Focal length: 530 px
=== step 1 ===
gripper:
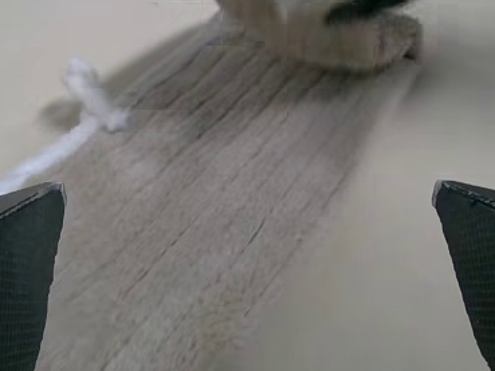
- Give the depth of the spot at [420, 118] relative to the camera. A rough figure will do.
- 9 in
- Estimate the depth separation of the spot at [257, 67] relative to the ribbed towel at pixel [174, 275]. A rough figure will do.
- 3 in
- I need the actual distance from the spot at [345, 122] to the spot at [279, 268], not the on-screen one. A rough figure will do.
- 3 in
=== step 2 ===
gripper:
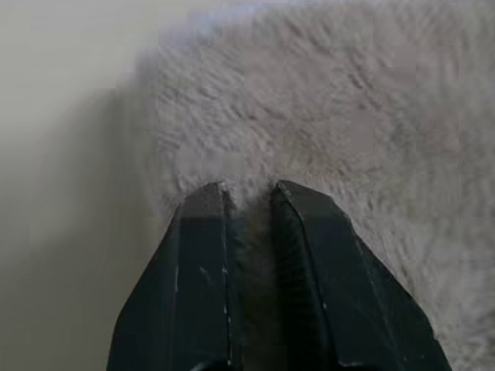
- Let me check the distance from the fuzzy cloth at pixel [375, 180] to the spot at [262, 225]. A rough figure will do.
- 1 in
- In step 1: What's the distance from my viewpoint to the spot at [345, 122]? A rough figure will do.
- 9 in
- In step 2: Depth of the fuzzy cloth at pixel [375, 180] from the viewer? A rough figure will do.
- 4 in
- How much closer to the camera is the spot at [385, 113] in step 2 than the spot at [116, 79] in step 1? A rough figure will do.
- 6 in
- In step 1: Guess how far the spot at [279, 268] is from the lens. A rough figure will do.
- 7 in
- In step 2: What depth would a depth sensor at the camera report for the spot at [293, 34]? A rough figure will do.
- 5 in
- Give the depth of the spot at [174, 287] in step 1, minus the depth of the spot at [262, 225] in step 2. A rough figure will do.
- 3 in
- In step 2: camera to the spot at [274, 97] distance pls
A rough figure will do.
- 4 in
